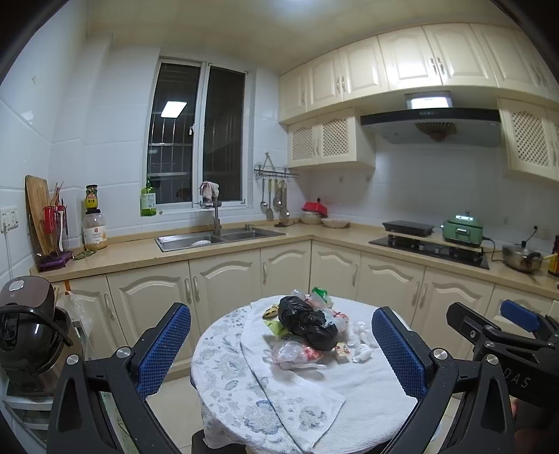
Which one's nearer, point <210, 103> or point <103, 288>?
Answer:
point <103, 288>
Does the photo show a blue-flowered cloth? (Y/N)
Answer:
Y
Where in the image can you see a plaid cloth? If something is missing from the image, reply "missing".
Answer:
missing
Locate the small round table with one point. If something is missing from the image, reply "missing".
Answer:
<370, 384>
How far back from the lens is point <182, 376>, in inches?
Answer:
47.8
